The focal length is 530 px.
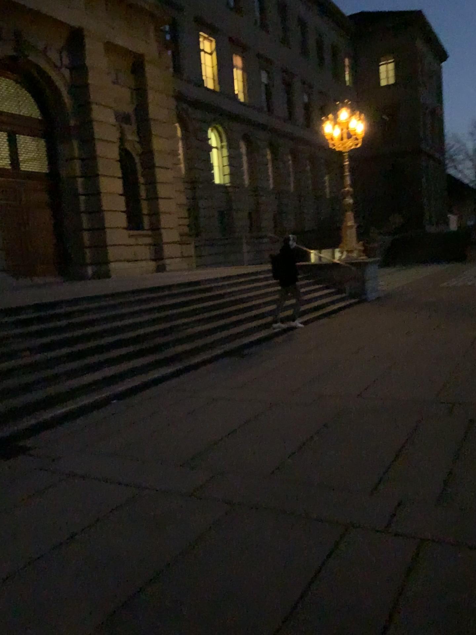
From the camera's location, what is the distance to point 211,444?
14.6 ft

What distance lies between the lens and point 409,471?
3598 mm

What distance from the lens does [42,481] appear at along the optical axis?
399 cm

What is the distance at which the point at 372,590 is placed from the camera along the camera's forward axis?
94.6 inches

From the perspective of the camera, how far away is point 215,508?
3307 millimetres

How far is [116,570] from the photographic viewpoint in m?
2.73

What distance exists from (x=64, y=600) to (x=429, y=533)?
6.16 feet

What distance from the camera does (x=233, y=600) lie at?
7.91 ft

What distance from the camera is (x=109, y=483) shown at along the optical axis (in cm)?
383

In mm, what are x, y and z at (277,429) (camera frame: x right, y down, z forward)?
(360, 1048, 4676)

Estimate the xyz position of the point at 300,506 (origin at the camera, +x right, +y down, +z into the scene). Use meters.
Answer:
(0.39, 1.20, 3.24)

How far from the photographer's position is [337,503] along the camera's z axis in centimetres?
323

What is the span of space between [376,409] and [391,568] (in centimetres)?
249

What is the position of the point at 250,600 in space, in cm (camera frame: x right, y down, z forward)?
(6, 132, 240)
